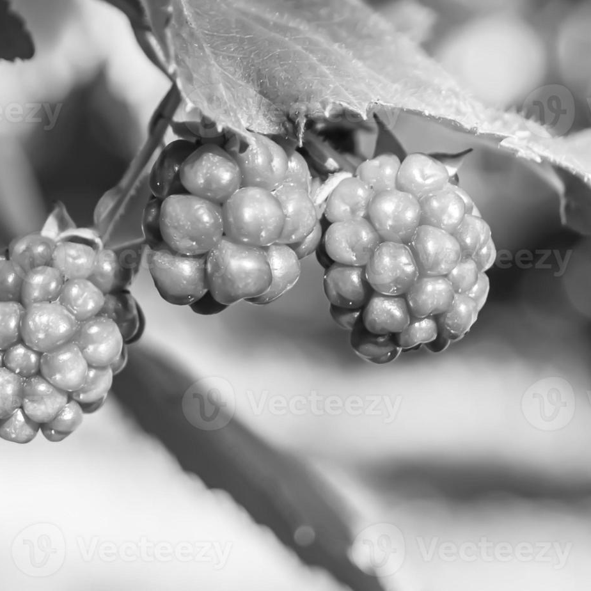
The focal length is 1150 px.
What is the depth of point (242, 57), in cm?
10.1
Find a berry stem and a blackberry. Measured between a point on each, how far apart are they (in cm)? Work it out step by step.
Berry stem: at (136, 168), depth: about 11.1 cm
Blackberry: at (43, 334), depth: about 10.5 cm
Offset across the image: about 1.8 cm
Depth offset = 11.1 - 10.5 = 0.6 cm
Distance = sqrt(offset across the image^2 + depth offset^2) = sqrt(1.8^2 + 0.6^2) = 1.9 cm
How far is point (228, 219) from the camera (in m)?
0.100
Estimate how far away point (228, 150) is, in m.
0.100
